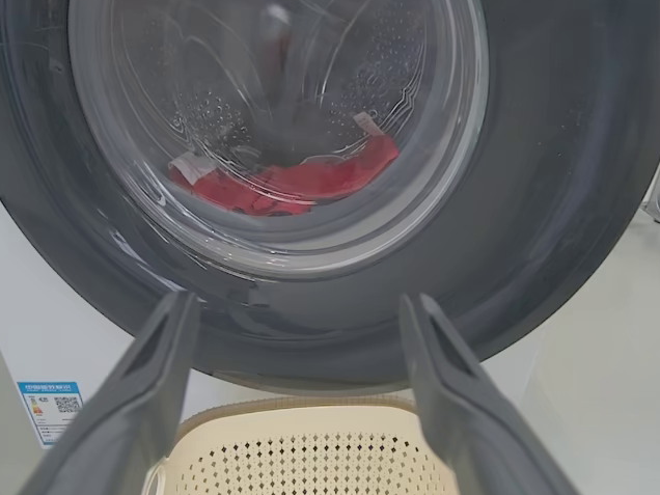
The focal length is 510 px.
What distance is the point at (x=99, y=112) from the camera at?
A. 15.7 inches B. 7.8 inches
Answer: A
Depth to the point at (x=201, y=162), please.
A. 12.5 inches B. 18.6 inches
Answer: B
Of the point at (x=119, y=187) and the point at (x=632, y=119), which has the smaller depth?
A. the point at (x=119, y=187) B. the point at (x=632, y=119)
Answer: B
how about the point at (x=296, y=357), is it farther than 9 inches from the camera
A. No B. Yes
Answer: B
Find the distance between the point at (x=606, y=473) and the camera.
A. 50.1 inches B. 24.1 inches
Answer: B
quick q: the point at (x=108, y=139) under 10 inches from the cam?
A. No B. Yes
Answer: A
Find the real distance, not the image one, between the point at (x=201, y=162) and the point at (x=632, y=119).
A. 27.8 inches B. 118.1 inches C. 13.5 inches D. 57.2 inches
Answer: C
